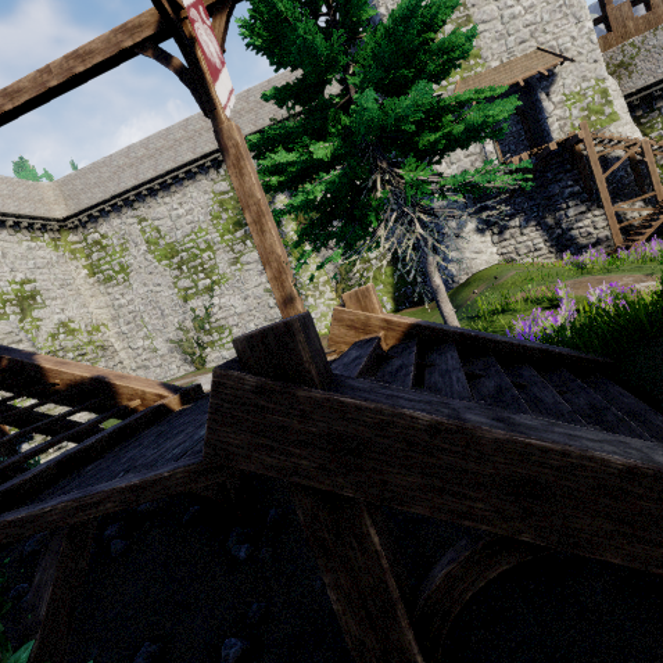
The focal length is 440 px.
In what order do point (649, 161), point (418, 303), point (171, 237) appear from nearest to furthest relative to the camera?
point (649, 161)
point (418, 303)
point (171, 237)

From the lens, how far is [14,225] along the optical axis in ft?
95.1

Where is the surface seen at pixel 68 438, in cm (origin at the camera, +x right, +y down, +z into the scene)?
(-272, 112, 480)

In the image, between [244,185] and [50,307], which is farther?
[50,307]

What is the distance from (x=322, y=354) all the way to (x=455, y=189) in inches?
263

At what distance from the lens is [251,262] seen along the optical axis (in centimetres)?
3024

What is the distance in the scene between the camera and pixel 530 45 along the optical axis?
2207 cm

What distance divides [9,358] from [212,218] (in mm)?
25596

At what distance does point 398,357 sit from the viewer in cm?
425

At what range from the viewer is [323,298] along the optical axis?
2862cm

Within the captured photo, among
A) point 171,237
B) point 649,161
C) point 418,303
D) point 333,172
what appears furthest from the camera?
point 171,237

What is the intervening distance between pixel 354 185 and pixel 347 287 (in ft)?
64.0

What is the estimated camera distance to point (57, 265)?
31141 mm

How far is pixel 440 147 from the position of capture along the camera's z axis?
8205 mm

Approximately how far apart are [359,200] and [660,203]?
62.5 ft

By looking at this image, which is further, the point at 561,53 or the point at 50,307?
the point at 50,307

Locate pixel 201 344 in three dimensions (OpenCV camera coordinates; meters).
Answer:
(-9.10, 0.93, 31.97)

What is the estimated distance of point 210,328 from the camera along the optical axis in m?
31.6

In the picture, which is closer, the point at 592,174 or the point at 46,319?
the point at 592,174

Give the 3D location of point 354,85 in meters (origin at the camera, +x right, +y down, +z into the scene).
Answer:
(0.44, -4.58, 8.17)

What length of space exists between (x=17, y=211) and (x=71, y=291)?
5.79 meters

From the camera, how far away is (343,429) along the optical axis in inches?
87.0

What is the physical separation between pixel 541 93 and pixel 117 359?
31638mm
